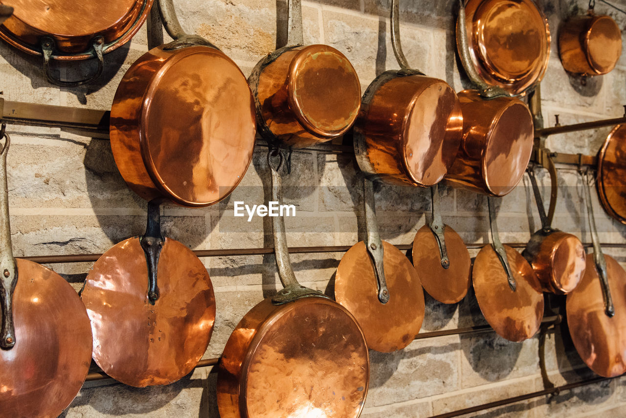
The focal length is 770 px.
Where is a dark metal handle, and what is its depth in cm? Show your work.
Pixel: (500, 246)
Endpoints: (487, 197), (513, 291)
Size in pixels = √((513 − 487)² + (291 − 197)²) = 98 px
Real size ≈ 18.3 cm
Depth = focal length × real size / size in pixels = 770 × 18.3 / 98 = 143.8 cm
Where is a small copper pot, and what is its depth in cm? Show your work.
Pixel: (590, 44)
Endpoints: (560, 56), (621, 32)
Size in pixels = √((621 − 560)² + (56 − 32)²) = 66 px
Real size ≈ 13.7 cm
Depth = focal length × real size / size in pixels = 770 × 13.7 / 66 = 159.8 cm
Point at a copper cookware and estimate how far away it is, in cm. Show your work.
Pixel: (507, 288)
Endpoints: (488, 198), (523, 340)
Size in pixels = √((523 − 488)² + (340 − 198)²) = 146 px
Real size ≈ 27.0 cm
Depth = focal length × real size / size in pixels = 770 × 27.0 / 146 = 142.4 cm
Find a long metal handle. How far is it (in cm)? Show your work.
Pixel: (598, 250)
Endpoints: (585, 170), (610, 315)
Size in pixels = √((610 − 585)² + (315 − 170)²) = 147 px
Real size ≈ 30.2 cm
Depth = focal length × real size / size in pixels = 770 × 30.2 / 147 = 158.2 cm
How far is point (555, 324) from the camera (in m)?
1.556
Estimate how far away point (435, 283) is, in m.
1.357
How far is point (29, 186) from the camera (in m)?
1.077
